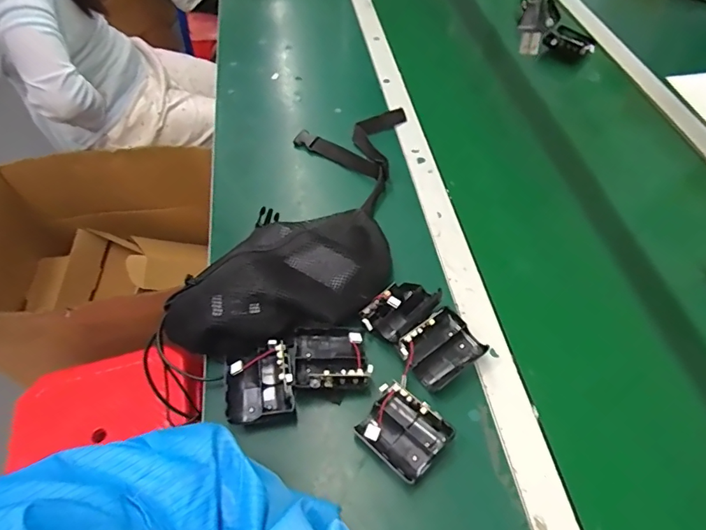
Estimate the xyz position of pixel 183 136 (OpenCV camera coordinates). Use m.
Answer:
(-0.423, -0.321, 1.164)

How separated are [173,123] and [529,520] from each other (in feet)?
3.601

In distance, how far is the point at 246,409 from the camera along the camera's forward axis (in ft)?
1.572

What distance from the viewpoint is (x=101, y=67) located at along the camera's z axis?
41.96 inches

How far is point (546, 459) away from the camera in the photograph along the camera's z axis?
459 mm

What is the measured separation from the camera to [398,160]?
27.43 inches

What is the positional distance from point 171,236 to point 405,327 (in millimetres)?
1074

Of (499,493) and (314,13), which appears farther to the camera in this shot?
(314,13)

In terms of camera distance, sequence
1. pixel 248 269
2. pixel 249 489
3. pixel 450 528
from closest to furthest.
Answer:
pixel 249 489 < pixel 450 528 < pixel 248 269

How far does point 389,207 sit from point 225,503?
1.402ft

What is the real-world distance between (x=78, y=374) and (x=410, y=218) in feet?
2.252

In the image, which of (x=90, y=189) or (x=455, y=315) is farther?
(x=90, y=189)

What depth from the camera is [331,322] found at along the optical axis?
0.511 meters

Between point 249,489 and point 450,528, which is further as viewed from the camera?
point 450,528

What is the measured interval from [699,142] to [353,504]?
29.00 inches

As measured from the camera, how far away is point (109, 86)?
3.514 ft

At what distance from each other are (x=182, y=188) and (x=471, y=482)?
3.393 feet

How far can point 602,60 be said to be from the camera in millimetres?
860

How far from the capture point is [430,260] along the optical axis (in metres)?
0.606

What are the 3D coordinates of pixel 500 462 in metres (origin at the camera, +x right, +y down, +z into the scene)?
(0.143, 0.192, 0.452)

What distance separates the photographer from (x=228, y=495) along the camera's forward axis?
36.1cm

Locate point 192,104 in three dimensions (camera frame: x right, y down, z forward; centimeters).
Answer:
(-39.4, -39.3, 113.9)

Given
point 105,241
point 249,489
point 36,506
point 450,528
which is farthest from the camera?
point 105,241
